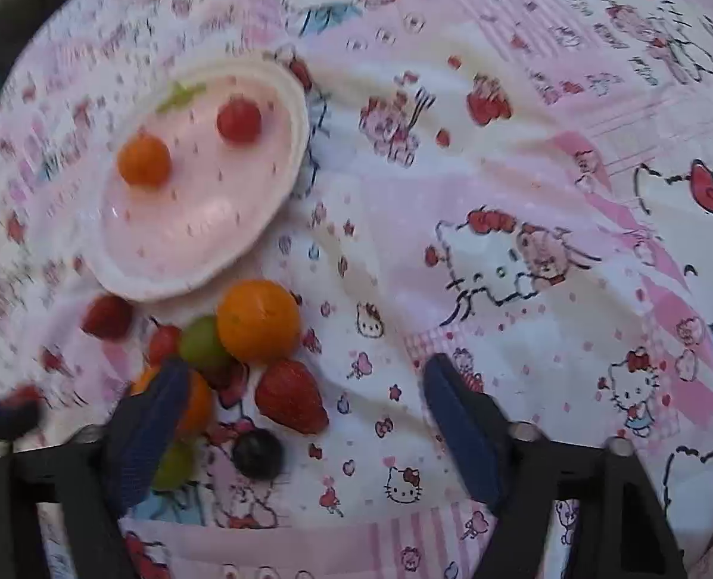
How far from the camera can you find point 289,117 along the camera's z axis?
8.48 inches

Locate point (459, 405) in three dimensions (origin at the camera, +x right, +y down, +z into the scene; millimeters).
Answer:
(28, 31, 91)

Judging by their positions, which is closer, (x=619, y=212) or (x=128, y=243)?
(x=619, y=212)

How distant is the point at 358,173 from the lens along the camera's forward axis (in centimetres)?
19.8

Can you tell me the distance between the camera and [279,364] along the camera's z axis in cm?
16.9

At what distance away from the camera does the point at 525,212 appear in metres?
0.163

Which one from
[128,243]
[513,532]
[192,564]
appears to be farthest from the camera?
[128,243]

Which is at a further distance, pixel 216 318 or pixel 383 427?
pixel 216 318

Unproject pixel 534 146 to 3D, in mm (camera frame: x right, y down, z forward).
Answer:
(99, -74, 171)

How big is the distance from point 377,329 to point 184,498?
0.469ft

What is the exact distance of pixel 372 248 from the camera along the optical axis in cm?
17.5

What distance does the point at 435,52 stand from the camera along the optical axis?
19.3cm

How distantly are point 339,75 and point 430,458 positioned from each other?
226mm

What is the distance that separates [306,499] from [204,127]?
26.9 centimetres

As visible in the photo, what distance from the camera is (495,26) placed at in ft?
0.589

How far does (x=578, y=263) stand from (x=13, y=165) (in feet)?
1.776

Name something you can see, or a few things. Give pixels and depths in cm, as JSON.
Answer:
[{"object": "strawberry", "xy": [290, 396], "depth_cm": 15.9}]

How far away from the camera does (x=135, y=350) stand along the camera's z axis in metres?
0.213
